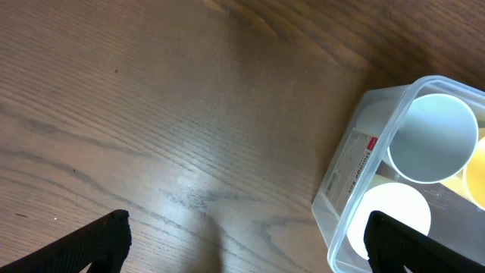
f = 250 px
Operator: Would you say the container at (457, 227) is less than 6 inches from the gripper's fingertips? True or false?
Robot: false
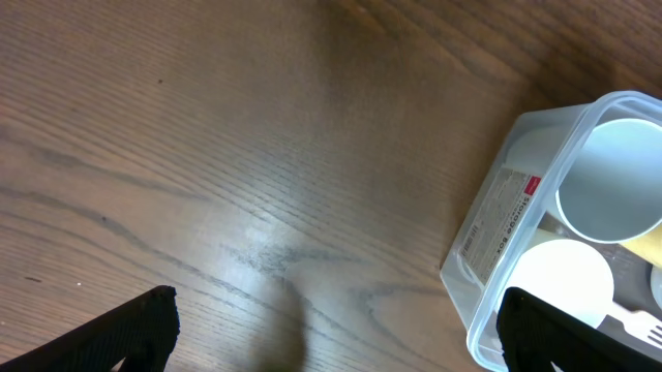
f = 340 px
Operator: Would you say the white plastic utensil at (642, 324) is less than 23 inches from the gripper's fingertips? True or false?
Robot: true
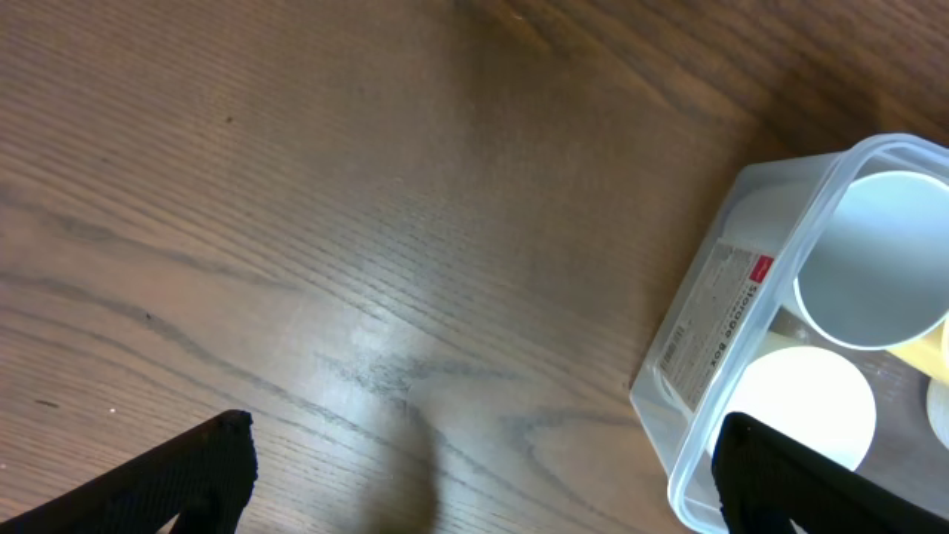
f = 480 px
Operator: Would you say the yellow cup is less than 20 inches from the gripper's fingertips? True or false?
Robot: true
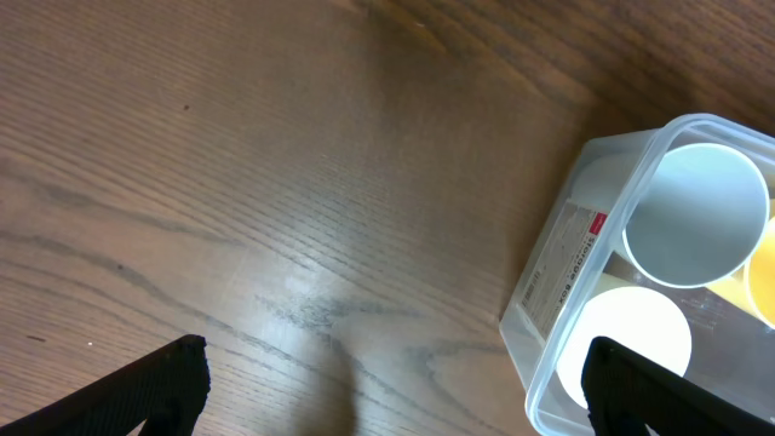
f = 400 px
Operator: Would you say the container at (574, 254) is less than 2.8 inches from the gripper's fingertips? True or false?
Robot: false
